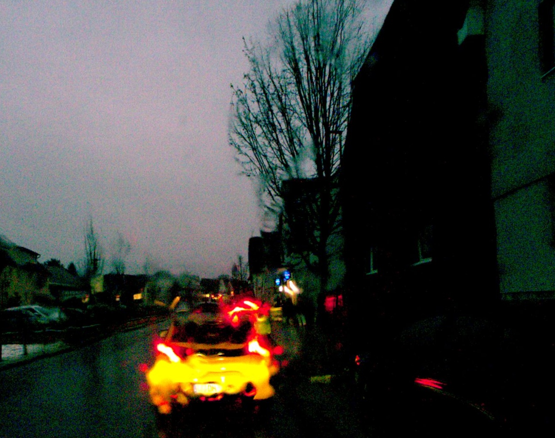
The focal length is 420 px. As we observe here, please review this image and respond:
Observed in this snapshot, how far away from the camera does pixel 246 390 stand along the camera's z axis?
5.37m

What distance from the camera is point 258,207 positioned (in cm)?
1040

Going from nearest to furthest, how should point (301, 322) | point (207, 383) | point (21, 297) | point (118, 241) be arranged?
1. point (207, 383)
2. point (301, 322)
3. point (118, 241)
4. point (21, 297)

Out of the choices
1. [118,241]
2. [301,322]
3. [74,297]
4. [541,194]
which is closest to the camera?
[541,194]

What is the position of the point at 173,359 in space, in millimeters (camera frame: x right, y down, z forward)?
(-1429, 1865, 5396)

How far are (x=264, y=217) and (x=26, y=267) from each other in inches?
1830

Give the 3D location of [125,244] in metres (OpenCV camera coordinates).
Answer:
(-11.06, 1.63, 29.28)

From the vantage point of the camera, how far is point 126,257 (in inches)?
1140

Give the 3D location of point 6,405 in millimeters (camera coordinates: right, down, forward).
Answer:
(-4347, 2872, 5726)

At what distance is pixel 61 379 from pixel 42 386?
0.98 m

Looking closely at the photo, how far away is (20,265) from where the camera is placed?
145 ft

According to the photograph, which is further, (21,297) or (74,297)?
(74,297)

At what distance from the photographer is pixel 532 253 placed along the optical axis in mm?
8543

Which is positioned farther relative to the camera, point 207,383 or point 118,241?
point 118,241

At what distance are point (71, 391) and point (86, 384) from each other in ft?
2.05

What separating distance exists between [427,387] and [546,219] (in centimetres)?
580

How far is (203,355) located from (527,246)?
6.47 metres

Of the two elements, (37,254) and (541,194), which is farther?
(37,254)

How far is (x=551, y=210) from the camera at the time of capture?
324 inches

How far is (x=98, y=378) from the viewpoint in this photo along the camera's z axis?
26.4ft

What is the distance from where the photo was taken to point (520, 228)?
29.3 feet

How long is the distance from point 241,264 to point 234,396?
31.1 metres

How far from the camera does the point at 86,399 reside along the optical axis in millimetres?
6091
